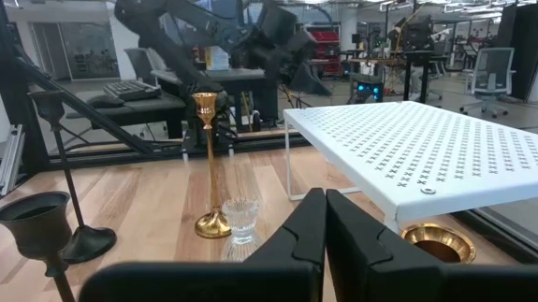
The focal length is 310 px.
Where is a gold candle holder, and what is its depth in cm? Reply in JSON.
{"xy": [211, 227], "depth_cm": 42.5}
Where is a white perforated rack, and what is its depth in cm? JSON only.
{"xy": [436, 162], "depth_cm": 25.0}
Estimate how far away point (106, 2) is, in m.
3.62
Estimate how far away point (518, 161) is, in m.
0.25
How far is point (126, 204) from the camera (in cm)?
50.5
